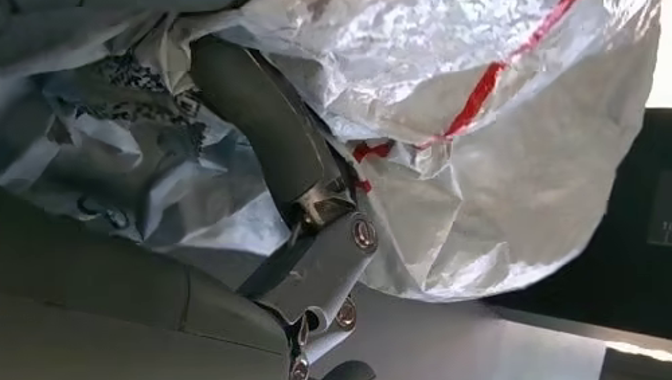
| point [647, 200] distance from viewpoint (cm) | 30.8 |
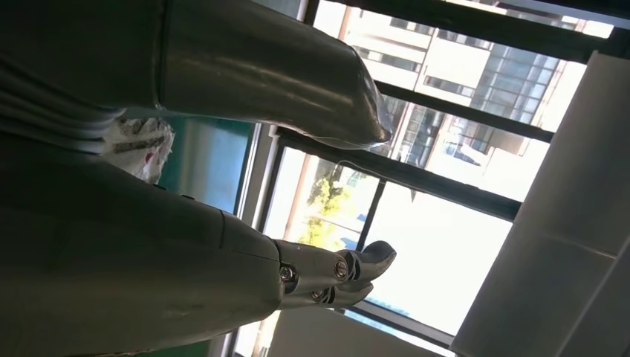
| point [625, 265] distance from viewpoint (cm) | 143.9 |
